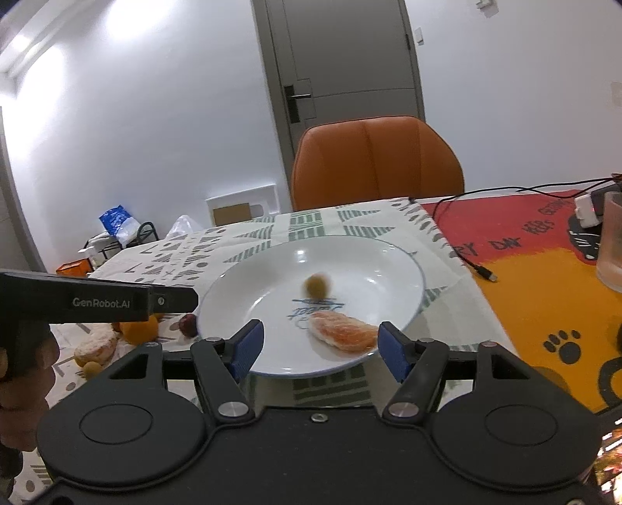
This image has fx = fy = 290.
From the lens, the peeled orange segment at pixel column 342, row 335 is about 0.218 m away.
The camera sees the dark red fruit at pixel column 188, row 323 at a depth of 0.274 m.
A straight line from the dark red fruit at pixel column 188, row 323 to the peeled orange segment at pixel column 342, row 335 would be 0.163 m long.
